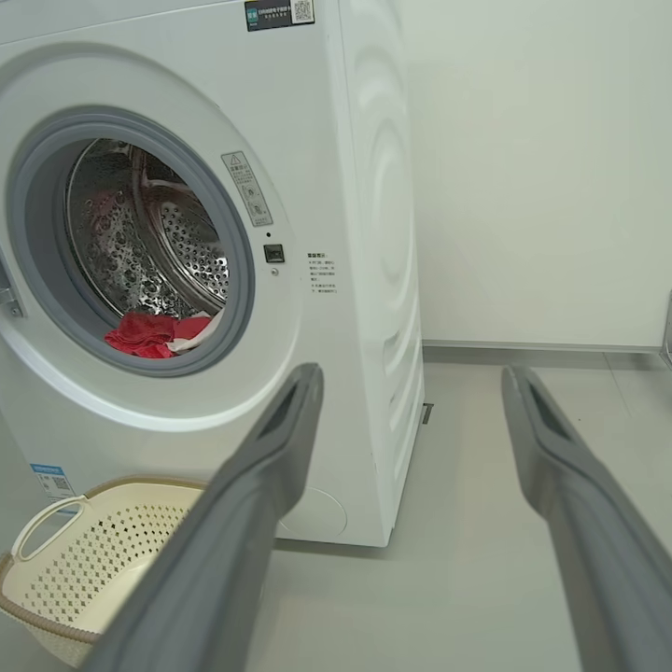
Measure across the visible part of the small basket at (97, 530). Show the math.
Physical size ≈ 22.4 cm
Edge pixels: (27, 629), (136, 477)
Apparent size = √((136 - 27)² + (629 - 477)²) = 187 px
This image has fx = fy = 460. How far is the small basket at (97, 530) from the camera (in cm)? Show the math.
Depth = focal length × physical size / apparent size = 460 × 22.4 / 187 = 55.1 cm
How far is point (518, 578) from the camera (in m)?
0.644
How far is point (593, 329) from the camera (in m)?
1.074
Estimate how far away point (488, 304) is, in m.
1.082
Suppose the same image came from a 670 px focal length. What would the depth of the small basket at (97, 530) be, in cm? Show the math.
Depth = focal length × physical size / apparent size = 670 × 22.4 / 187 = 80.3 cm
